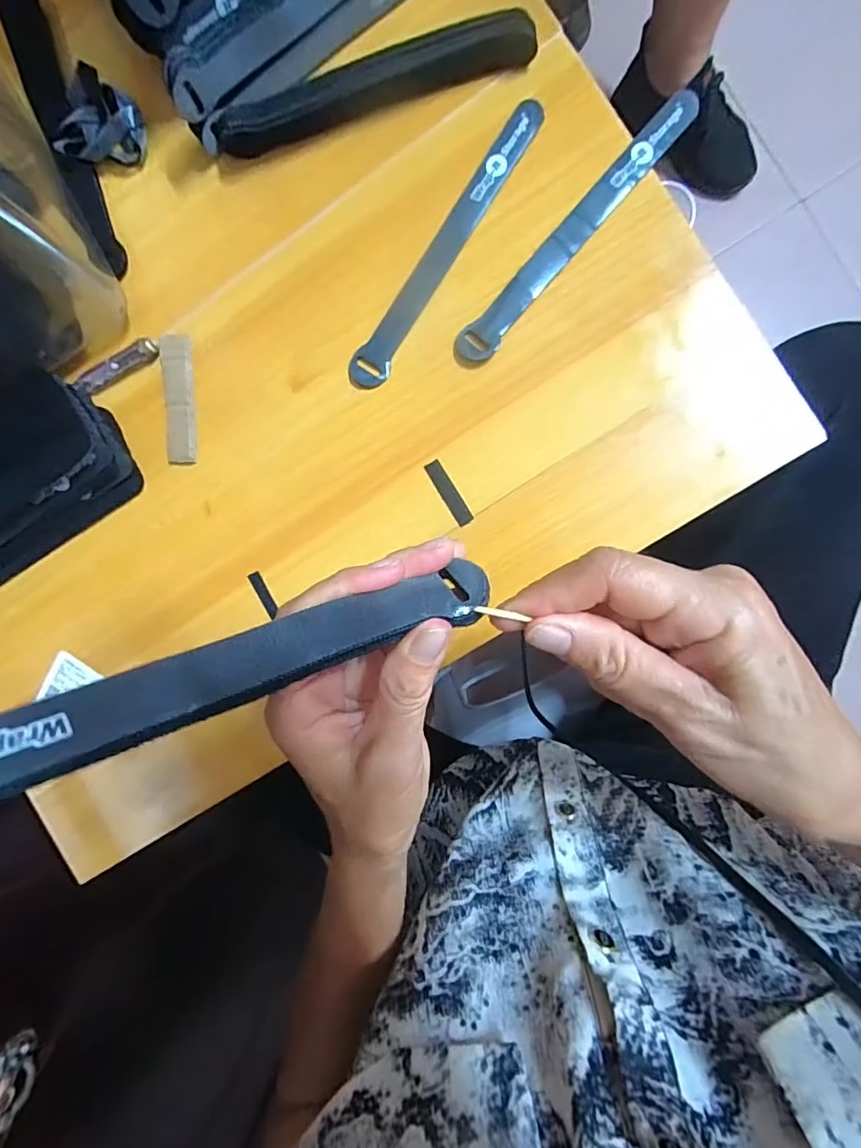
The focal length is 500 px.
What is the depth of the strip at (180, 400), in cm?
34.9
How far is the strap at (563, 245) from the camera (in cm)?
31.2
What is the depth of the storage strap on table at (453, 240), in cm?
32.4
